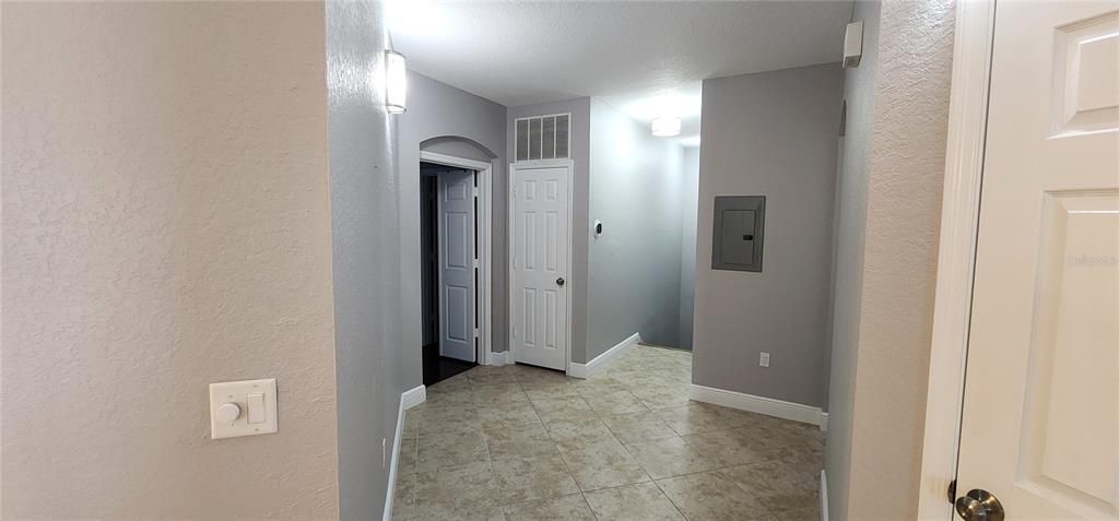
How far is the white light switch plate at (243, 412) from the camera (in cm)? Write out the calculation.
Opposite edges: (209, 407), (278, 407)
Physical span ≈ 13.9 cm
Span in pixels = 278 − 209 = 69 px
Focal length ≈ 450 px
Distance = focal length × physical span / span in pixels = 450 × 13.9 / 69 = 90.7 cm
